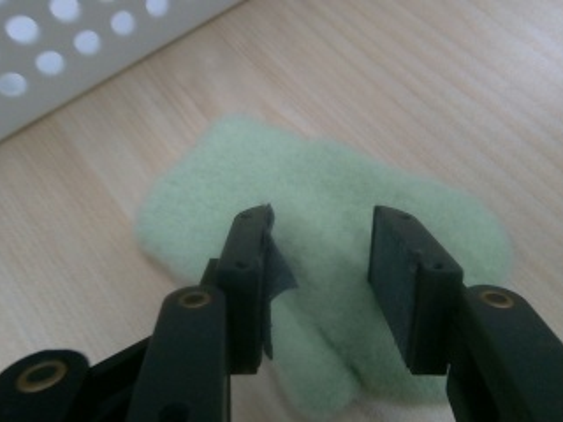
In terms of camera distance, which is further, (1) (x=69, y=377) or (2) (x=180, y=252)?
(2) (x=180, y=252)

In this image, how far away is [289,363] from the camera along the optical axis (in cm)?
12.3

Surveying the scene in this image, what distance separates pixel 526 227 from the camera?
140 mm

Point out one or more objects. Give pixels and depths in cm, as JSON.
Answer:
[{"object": "basket", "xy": [20, 60], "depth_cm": 12.8}]

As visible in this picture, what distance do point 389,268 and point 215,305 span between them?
4.2 centimetres

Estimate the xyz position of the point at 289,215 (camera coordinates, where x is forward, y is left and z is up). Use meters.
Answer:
(0.141, -0.003, -0.002)

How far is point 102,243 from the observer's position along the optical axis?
139 mm

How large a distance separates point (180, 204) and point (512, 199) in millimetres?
126

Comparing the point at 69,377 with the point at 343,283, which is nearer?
the point at 69,377

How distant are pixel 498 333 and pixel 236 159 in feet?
0.37

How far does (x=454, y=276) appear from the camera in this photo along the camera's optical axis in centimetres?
7.0

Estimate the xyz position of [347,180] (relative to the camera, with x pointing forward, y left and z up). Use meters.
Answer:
(0.146, -0.025, 0.012)

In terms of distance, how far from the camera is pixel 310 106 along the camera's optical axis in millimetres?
157

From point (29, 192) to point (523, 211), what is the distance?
0.615 ft

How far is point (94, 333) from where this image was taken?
12.9cm

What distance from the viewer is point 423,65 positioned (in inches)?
6.45

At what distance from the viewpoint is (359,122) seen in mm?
155

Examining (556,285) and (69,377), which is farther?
(556,285)
